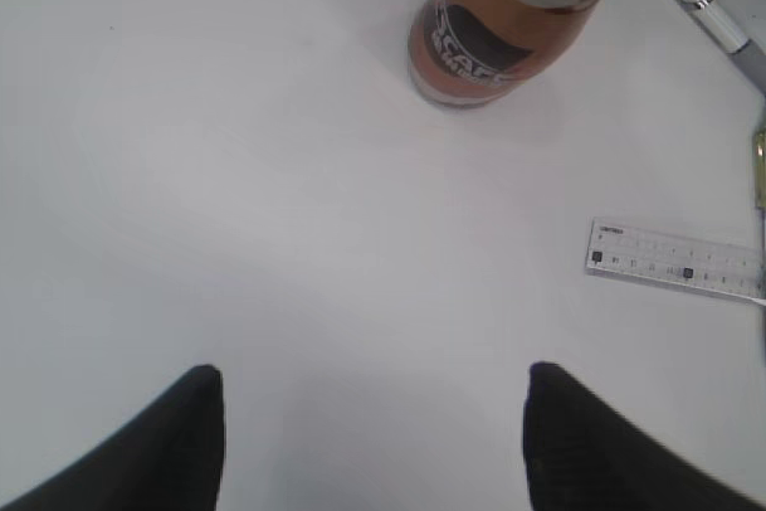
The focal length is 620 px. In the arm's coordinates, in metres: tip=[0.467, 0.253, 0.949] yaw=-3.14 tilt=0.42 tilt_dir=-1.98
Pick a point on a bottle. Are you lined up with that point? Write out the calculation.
Bottle: pixel (493, 24)
Spot straight below the gripper: (303, 315)
Offset right in the picture ≈ 0.059 m
Offset up in the picture ≈ 0.113 m
Picture right, in the arm's axes = (cos(yaw), sin(yaw)) = (cos(-3.14), sin(-3.14)) = (-1.000, -0.002)
Picture up, in the arm's axes = (-sin(yaw), cos(yaw)) = (0.002, -1.000)
Move = offset right * picture right + offset up * picture up = 0.059 * (-1.000, -0.002) + 0.113 * (0.002, -1.000) = (-0.059, -0.113) m
New position = tip + move = (0.467, 0.253) + (-0.059, -0.113) = (0.408, 0.140) m
Length of the move = sqrt((-0.059)^2 + (-0.113)^2) = 0.127 m
Lined up (within 0.02 m)? 0.127 >= 0.02, so no
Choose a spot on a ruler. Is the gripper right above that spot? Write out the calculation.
Ruler: pixel (624, 253)
Spot straight below the gripper: (303, 315)
Offset right in the picture ≈ 0.169 m
Offset up in the picture ≈ 0.033 m
Picture right, in the arm's axes = (cos(yaw), sin(yaw)) = (cos(-3.14), sin(-3.14)) = (-1.000, -0.002)
Picture up, in the arm's axes = (-sin(yaw), cos(yaw)) = (0.002, -1.000)
Move = offset right * picture right + offset up * picture up = 0.169 * (-1.000, -0.002) + 0.033 * (0.002, -1.000) = (-0.169, -0.033) m
New position = tip + move = (0.467, 0.253) + (-0.169, -0.033) = (0.298, 0.220) m
Length of the move = sqrt((-0.169)^2 + (-0.033)^2) = 0.172 m
Lined up (within 0.02 m)? 0.172 >= 0.02, so no
